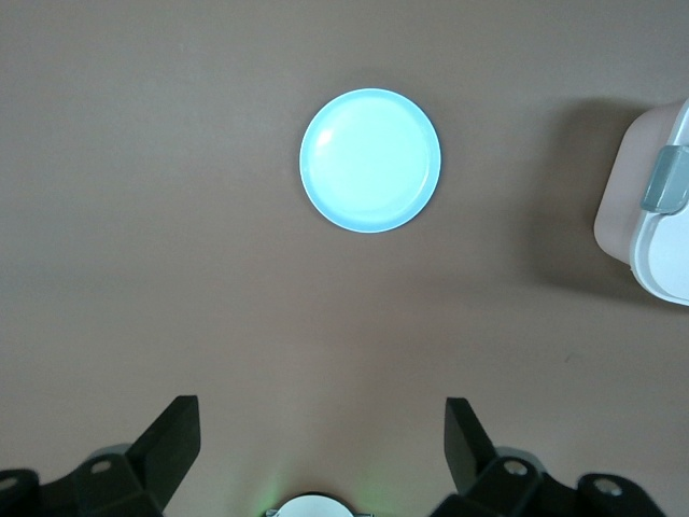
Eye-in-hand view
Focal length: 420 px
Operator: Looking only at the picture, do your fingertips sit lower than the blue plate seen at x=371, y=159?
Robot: Yes.
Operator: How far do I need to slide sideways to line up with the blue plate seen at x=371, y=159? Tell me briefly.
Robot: Just about 42 mm right.
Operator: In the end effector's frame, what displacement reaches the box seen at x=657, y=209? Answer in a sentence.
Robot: The fingertips need to go 318 mm right, 94 mm up and 258 mm forward.
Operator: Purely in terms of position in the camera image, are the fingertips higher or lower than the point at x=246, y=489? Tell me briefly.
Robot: In the camera image, the fingertips appear higher than the point at x=246, y=489.
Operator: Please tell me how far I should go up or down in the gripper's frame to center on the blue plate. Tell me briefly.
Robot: Looks like 166 mm up.
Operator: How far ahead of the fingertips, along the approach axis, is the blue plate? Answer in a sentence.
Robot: That'd be 415 mm.
